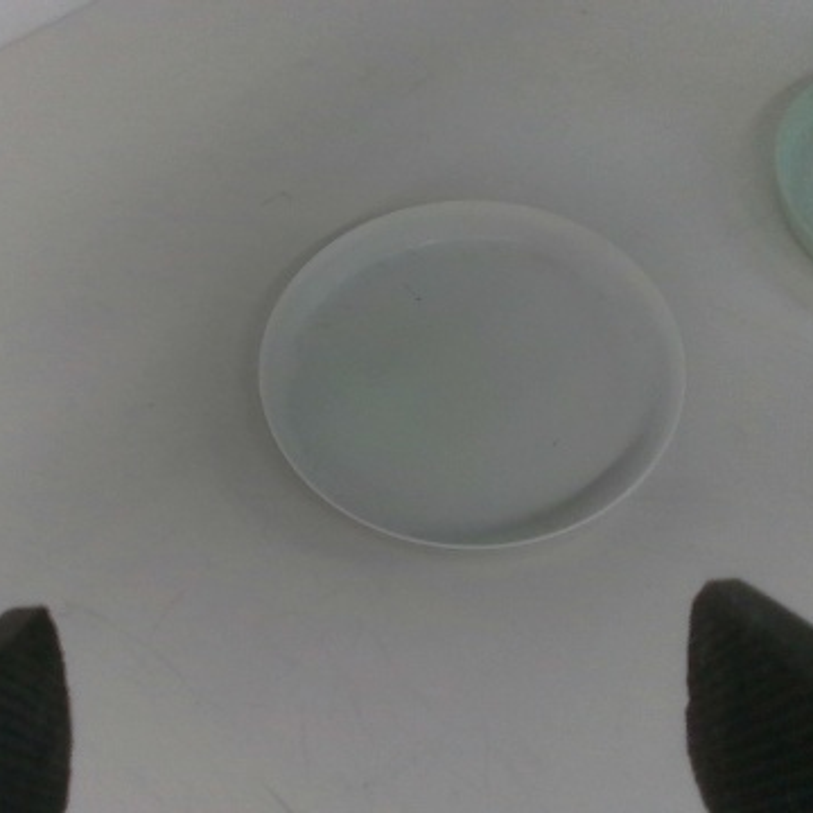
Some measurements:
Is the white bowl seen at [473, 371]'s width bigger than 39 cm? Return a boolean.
False
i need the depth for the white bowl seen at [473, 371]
18.5 in
